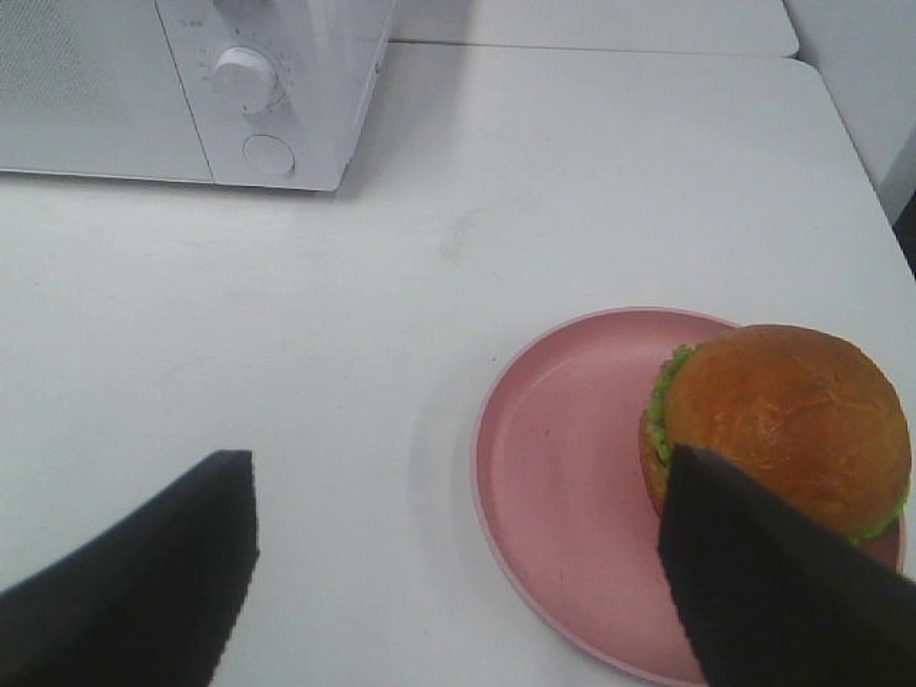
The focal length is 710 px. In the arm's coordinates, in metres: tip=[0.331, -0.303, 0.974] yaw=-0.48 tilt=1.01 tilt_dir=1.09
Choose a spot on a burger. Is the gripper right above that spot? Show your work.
Burger: at (780, 431)
Spot straight below the gripper: below the image
Gap right in the image ≈ 0.133 m
Gap up in the image ≈ 0.087 m
Image right, in the arm's axes = (cos(yaw), sin(yaw)) = (cos(-0.48), sin(-0.48)) = (0.887, -0.462)
Image up, in the arm's axes = (-sin(yaw), cos(yaw)) = (0.462, 0.887)
Move = gap right * image right + gap up * image up = 0.133 * (0.887, -0.462) + 0.087 * (0.462, 0.887) = (0.158, 0.016) m
New position = tip + move = (0.331, -0.303) + (0.158, 0.016) = (0.489, -0.287) m
Distance to move = sqrt(0.158^2 + 0.016^2) = 0.159 m
Lined up (within 0.02 m)? 0.159 >= 0.02, so no
